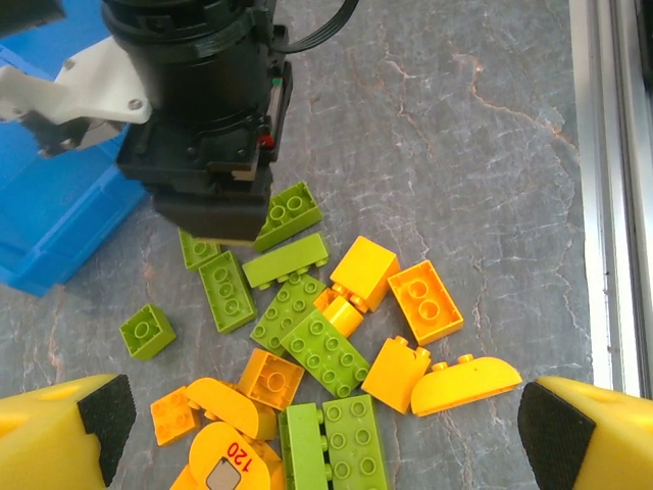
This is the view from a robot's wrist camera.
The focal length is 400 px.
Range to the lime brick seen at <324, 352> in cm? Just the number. 26.6
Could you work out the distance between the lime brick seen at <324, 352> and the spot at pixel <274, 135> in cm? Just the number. 14.6
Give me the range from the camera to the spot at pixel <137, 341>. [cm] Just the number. 32.4
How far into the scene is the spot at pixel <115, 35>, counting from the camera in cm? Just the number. 14.8
